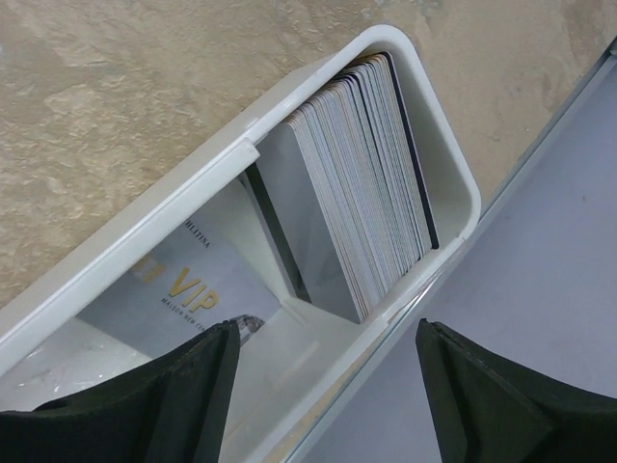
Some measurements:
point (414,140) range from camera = 17cm
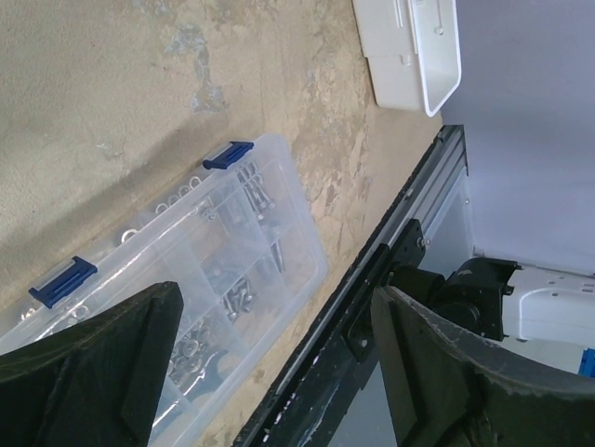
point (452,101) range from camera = 62cm
